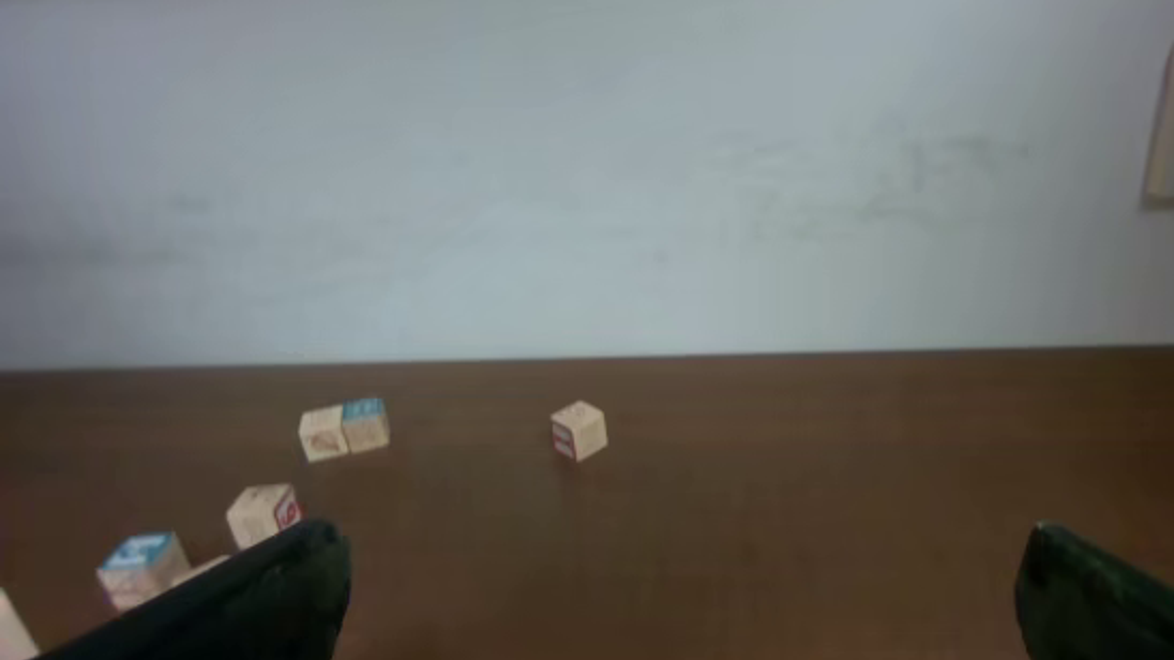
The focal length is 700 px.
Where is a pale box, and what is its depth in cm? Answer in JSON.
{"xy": [579, 423], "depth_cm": 52.9}
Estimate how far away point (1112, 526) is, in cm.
43.4
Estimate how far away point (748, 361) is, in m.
0.670
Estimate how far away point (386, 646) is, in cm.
38.2
